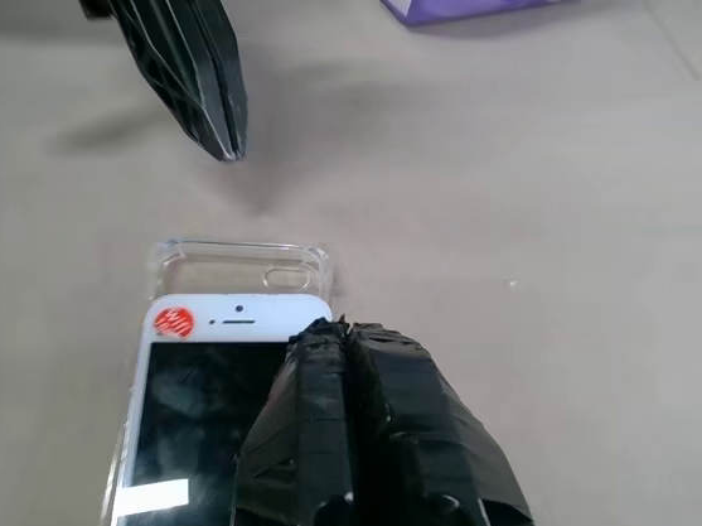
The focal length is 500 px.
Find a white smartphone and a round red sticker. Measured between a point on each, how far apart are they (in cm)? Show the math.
White smartphone: at (211, 360), depth ≈ 14.5 cm
Round red sticker: at (174, 322), depth ≈ 15.0 cm
Offset in the image plane ≈ 1.6 cm
Depth offset = 15.0 - 14.5 = 0.5 cm
Total distance = √(offset in the image plane² + depth offset²) = √(1.6² + 0.5²) = 1.7 cm
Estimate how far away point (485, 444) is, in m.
0.06
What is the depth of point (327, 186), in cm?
19.6
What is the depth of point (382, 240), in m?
0.19
